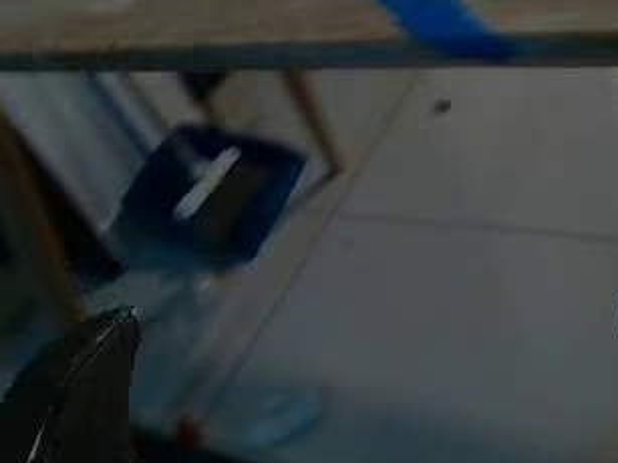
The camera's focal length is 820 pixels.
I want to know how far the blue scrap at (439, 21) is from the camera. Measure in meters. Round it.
0.28 meters
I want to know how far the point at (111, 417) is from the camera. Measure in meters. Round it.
0.10 meters
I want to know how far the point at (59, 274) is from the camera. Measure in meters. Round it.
0.90 meters
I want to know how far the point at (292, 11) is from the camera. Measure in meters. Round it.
0.33 meters
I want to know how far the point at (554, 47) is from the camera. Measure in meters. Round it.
0.26 meters
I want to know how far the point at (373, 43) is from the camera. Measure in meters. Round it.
0.29 meters
